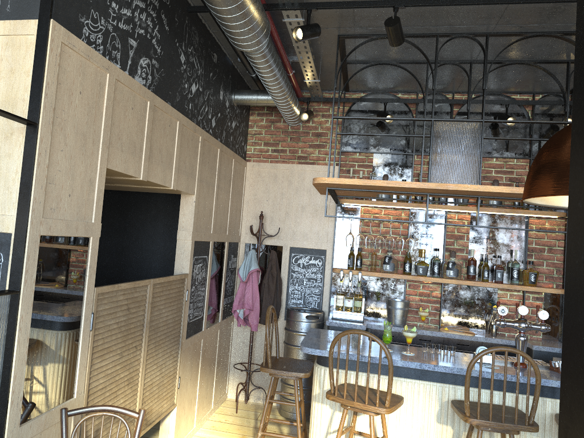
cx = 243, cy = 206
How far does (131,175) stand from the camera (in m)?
2.85

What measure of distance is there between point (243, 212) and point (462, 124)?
97.8 inches

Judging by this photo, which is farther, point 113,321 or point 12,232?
point 113,321

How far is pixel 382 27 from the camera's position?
3688mm

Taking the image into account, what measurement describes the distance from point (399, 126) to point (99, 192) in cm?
359

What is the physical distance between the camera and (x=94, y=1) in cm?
237

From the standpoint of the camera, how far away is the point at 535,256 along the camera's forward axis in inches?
187

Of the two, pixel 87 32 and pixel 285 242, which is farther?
pixel 285 242

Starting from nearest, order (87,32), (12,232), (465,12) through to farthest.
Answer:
(12,232) → (87,32) → (465,12)

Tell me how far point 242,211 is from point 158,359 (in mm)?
2312

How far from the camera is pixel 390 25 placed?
2922 millimetres

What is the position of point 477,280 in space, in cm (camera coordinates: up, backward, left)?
(-72, -486, -225)

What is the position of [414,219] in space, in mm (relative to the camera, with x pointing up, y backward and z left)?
(-138, -5032, -1709)

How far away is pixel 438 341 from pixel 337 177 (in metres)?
1.86

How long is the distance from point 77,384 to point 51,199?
92 centimetres

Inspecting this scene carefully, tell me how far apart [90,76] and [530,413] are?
3.08 meters

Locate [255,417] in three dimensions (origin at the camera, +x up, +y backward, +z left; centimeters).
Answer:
(-202, -481, -11)

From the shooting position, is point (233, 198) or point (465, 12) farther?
point (233, 198)

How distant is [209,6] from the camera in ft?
8.86

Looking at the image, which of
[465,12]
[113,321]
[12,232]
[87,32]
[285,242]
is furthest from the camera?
[285,242]

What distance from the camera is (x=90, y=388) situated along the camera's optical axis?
8.36 ft

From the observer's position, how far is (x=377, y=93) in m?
5.21

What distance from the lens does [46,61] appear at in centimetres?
203
